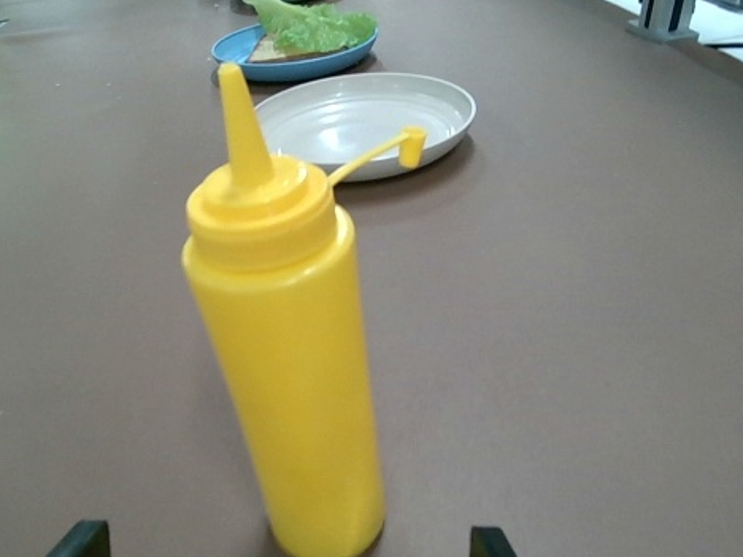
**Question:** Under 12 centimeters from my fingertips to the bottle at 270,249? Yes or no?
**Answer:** Yes.

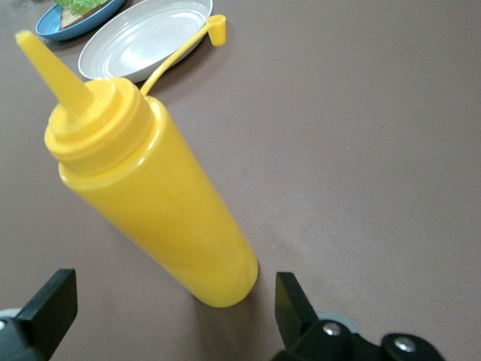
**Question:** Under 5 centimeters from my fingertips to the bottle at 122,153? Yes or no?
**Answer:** No.

